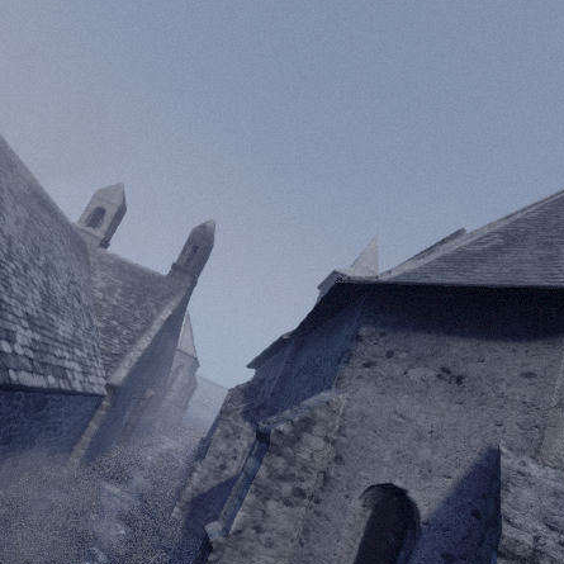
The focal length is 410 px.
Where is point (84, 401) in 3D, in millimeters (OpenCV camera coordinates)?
(-6135, 3711, 11682)

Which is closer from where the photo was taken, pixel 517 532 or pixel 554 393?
pixel 517 532

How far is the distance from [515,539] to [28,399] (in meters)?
8.70

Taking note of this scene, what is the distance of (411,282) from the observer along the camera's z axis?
7.18 meters

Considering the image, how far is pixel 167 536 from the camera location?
34.0ft

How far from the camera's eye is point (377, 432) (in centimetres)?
685

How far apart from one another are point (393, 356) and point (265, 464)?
2.92 m

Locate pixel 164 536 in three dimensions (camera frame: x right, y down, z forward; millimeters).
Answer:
(-3166, 6835, 10136)

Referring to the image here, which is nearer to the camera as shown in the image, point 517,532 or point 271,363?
point 517,532

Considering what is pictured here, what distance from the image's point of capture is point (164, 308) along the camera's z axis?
1880 cm

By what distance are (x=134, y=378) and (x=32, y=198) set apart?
25.7 feet

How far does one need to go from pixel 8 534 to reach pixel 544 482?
8670 millimetres

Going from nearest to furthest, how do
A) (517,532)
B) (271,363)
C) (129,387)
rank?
(517,532)
(129,387)
(271,363)

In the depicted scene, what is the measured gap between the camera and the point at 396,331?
25.1ft

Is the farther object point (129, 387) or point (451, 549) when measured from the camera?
point (129, 387)

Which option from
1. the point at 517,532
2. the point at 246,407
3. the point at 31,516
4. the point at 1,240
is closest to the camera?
the point at 517,532

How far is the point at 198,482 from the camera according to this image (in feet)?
40.1

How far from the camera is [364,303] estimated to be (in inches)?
332

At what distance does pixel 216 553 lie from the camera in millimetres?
5981

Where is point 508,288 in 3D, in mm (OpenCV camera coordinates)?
(3154, 125, 6189)

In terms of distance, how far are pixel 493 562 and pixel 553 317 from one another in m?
3.43

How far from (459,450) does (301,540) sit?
297 centimetres

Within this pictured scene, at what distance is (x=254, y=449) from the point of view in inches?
277
